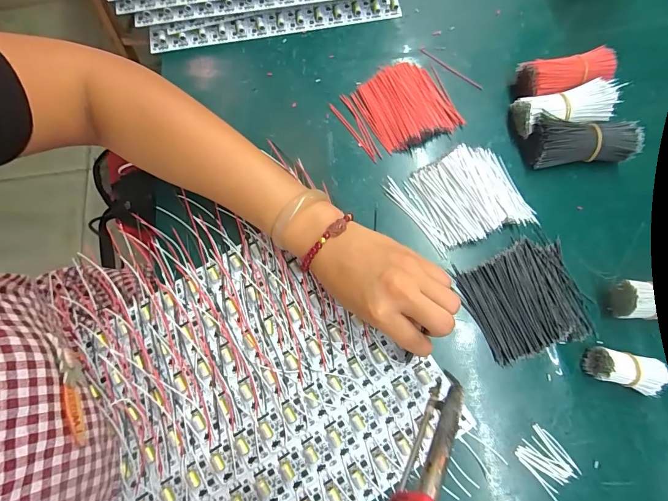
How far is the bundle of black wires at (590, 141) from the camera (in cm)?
33.8
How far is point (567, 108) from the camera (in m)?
0.327
